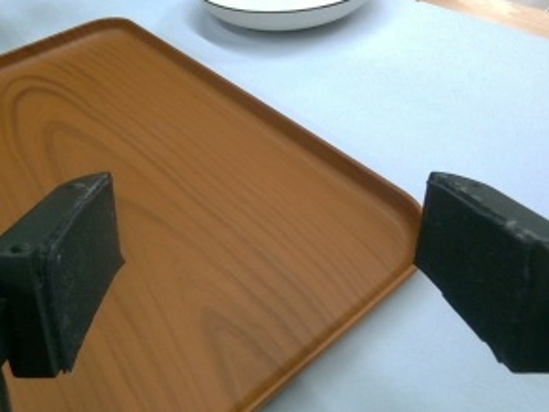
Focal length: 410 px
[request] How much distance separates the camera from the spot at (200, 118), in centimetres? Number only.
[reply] 29.2
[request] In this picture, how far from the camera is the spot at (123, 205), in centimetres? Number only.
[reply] 23.8
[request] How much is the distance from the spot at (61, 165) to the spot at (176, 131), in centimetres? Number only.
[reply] 8.0
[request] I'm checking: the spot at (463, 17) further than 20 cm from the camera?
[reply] Yes.
